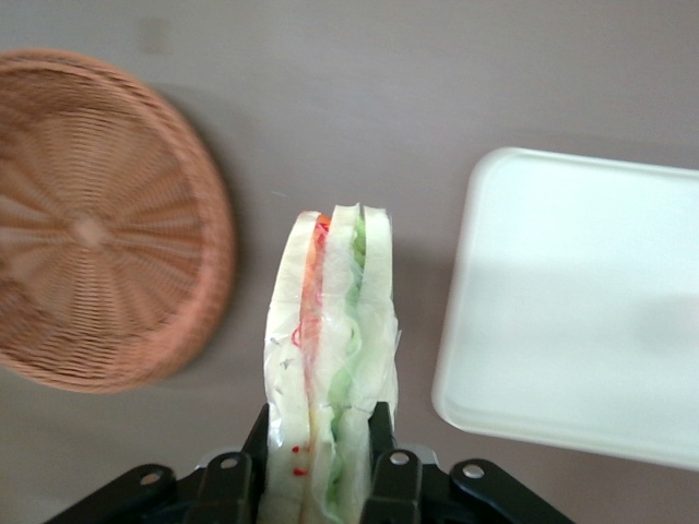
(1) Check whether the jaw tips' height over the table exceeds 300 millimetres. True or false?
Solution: False
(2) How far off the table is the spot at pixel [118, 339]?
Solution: 19 millimetres
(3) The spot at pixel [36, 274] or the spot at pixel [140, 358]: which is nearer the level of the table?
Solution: The spot at pixel [36, 274]
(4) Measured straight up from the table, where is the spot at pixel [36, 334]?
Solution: 30 millimetres
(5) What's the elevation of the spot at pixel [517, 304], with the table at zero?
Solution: 0 millimetres
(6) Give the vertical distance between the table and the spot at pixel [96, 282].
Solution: 16 millimetres
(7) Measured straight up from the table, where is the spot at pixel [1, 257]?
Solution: 16 millimetres
